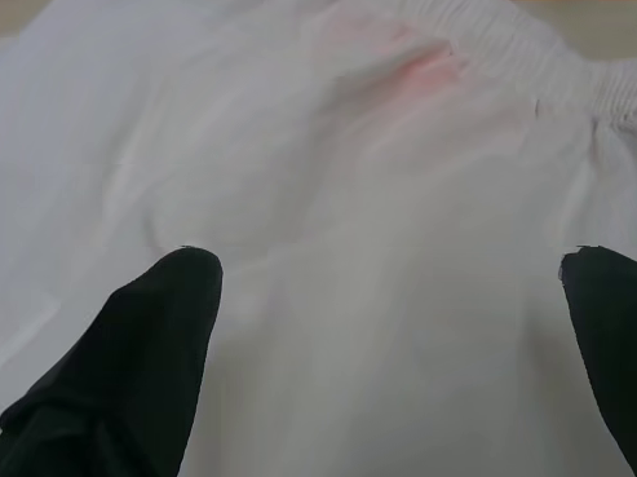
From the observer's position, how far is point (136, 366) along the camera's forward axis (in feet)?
0.219

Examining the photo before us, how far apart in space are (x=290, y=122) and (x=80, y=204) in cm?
8.2

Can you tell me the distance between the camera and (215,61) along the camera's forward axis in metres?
0.205

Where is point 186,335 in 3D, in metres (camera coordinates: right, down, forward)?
(-0.020, 0.015, 0.081)

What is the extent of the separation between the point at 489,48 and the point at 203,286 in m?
0.135

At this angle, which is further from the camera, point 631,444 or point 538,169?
point 538,169

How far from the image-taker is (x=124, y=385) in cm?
6.4

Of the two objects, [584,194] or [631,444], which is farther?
[584,194]

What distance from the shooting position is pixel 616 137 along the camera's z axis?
0.148 metres

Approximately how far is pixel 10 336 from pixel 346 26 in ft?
0.521

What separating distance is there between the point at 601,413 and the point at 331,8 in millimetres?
177

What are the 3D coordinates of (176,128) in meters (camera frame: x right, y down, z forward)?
(-0.053, -0.041, 0.194)

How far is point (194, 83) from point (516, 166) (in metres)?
0.127

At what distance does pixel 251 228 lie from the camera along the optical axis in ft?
0.521

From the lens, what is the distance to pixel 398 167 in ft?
0.530

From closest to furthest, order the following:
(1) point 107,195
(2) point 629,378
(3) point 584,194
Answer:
(2) point 629,378, (3) point 584,194, (1) point 107,195

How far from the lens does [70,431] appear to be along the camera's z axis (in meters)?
0.060

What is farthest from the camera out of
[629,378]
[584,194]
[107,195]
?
[107,195]

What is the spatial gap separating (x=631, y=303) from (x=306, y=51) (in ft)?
0.508

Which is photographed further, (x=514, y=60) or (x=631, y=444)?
(x=514, y=60)

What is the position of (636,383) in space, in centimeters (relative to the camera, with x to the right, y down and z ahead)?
(4.6, 2.1, 7.1)

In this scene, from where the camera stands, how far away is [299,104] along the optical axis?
0.179 m

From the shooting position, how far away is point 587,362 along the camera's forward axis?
3.38 inches
